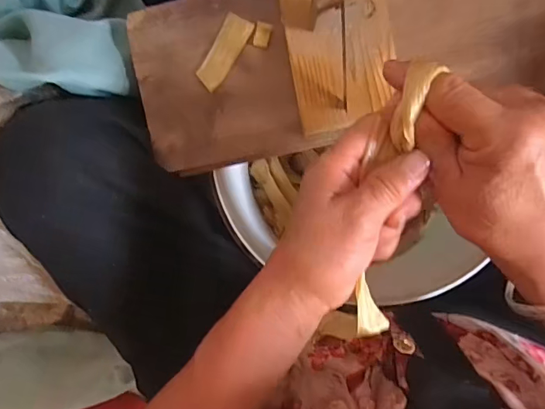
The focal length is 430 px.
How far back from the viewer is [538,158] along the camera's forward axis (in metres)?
0.22

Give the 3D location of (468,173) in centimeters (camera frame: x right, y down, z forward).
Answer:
(10.6, -1.7, 23.8)

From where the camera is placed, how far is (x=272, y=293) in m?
0.25

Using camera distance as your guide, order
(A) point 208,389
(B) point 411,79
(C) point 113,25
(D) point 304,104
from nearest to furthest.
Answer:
(B) point 411,79, (A) point 208,389, (D) point 304,104, (C) point 113,25

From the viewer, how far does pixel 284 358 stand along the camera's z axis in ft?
0.89

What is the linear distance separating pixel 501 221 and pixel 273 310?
134 mm

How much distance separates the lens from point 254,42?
0.40 meters

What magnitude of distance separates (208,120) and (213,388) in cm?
24.1

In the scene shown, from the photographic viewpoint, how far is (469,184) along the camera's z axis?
0.784 ft

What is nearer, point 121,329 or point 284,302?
point 284,302

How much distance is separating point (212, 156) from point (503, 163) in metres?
0.26

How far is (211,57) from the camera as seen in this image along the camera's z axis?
0.40 m

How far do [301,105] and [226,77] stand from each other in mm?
79

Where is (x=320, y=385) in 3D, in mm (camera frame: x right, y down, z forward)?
(35, 132, 318)

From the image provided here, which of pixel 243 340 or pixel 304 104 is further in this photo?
pixel 304 104

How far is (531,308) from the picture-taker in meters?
0.26

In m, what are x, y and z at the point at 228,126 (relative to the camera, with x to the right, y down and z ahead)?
(-0.043, -0.075, 0.408)

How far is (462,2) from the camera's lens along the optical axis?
386 mm

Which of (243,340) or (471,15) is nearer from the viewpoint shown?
(243,340)

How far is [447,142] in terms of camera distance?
0.24 m

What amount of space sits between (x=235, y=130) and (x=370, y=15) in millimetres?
156

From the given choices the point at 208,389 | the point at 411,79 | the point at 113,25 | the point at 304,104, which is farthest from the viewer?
the point at 113,25

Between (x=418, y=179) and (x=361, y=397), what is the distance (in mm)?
148
